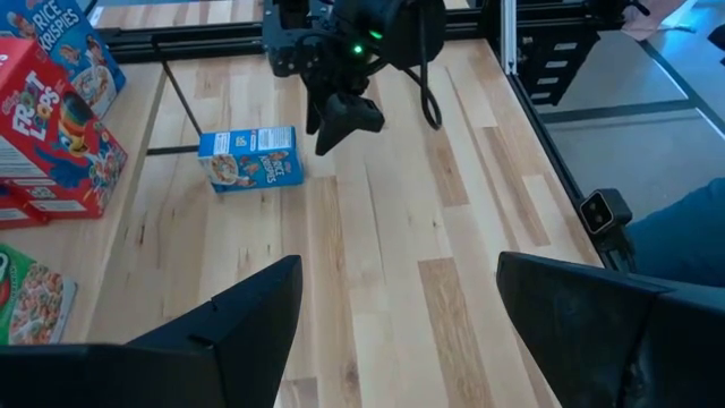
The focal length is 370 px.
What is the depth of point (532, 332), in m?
0.089
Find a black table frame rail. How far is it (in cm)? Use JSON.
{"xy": [564, 16], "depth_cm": 73.8}
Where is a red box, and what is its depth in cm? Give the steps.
Pixel: (64, 156)
Edges: (63, 71), (63, 218)
Apparent span = 218 − 71 = 147 px
Real span ≈ 11.8 cm
Depth = focal length × real span / apparent span = 370 × 11.8 / 147 = 29.7 cm
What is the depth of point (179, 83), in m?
0.632
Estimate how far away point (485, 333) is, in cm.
41.3
